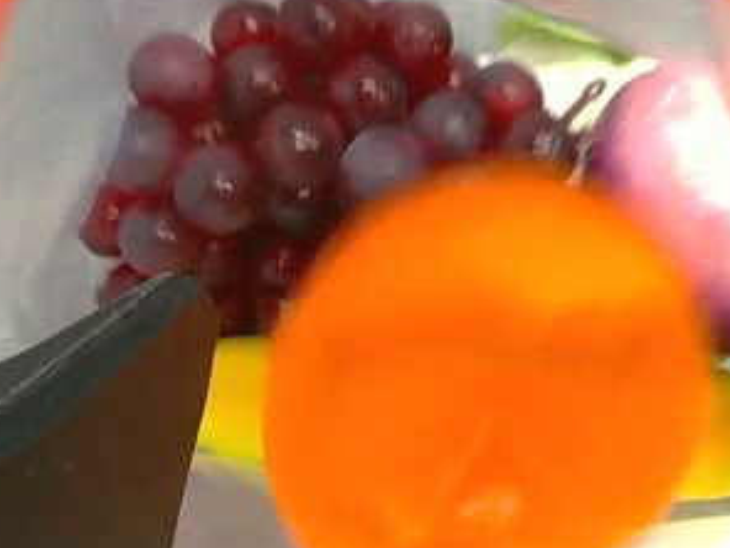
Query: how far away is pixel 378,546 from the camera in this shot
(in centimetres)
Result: 17.0 centimetres
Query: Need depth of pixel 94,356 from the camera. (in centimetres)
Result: 11.6 centimetres
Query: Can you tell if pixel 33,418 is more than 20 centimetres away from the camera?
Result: no
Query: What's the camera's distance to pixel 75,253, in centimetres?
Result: 37.3 centimetres
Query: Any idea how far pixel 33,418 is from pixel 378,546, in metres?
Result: 0.084 metres
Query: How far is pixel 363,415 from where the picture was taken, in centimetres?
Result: 16.9 centimetres
